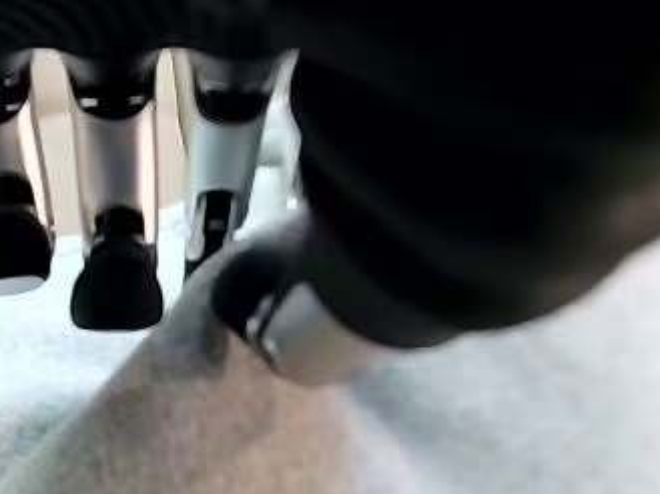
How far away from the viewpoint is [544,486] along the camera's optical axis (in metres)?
0.146

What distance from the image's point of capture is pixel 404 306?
2.88 inches

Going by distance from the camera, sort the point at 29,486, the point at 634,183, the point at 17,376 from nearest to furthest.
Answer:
the point at 634,183
the point at 29,486
the point at 17,376

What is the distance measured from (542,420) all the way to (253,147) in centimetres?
9.0

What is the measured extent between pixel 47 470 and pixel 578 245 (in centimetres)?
10.2

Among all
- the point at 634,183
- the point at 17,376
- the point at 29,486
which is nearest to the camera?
the point at 634,183

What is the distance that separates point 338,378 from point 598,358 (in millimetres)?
79

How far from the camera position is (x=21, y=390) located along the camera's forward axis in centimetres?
15.3

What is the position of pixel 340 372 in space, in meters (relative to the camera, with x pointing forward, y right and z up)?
(0.106, 0.002, -0.021)

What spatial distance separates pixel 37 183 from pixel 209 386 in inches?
2.80

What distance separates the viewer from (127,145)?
131mm

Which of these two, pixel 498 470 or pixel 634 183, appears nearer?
pixel 634 183

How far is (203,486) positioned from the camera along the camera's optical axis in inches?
4.64

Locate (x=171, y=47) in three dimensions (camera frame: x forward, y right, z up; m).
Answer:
(0.107, -0.026, 0.033)

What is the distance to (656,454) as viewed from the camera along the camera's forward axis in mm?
148

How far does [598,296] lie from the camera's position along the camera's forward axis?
0.172m

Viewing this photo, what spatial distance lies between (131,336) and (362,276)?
0.110 meters

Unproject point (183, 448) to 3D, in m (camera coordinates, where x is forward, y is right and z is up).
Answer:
(0.118, -0.029, -0.040)

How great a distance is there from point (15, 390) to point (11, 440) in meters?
0.019

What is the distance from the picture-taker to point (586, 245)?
0.066 m

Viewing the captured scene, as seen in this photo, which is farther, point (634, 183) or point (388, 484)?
point (388, 484)

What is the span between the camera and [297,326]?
10.0 centimetres
